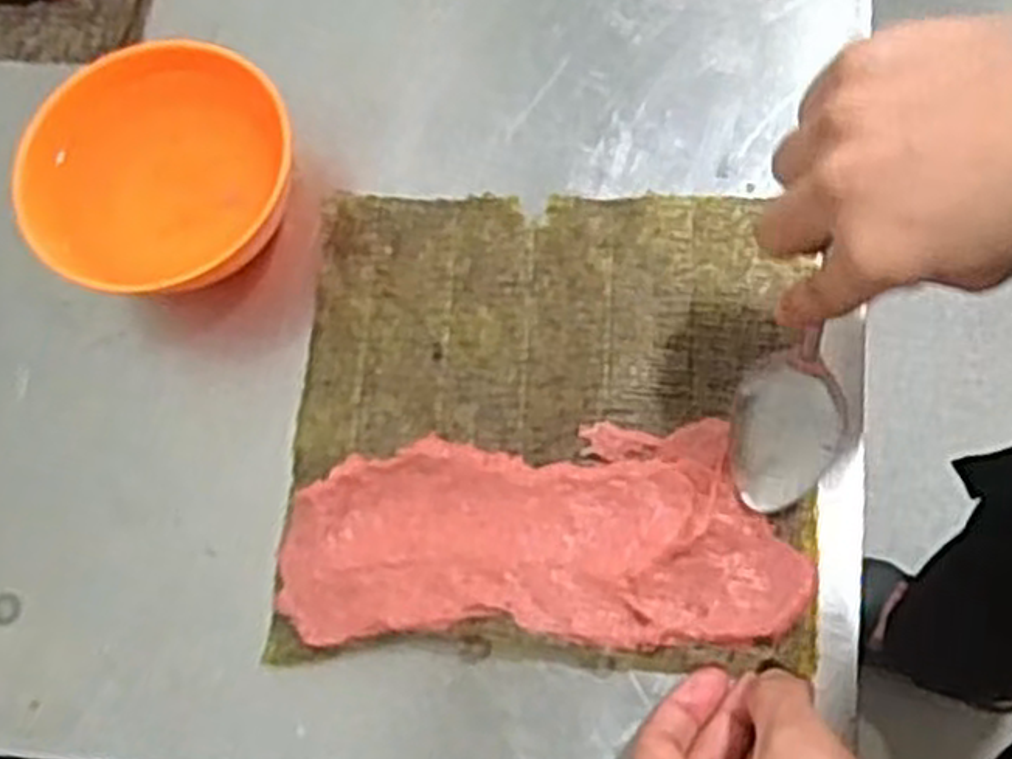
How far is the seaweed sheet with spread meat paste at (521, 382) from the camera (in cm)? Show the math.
Edge pixels: (311, 336), (772, 336)
Actual size ≈ 17.7 cm
Size in the image = 772 − 311 = 461 px
Focal length ≈ 1150 px
Depth = focal length × actual size / size in the image = 1150 × 17.7 / 461 = 44.2 cm
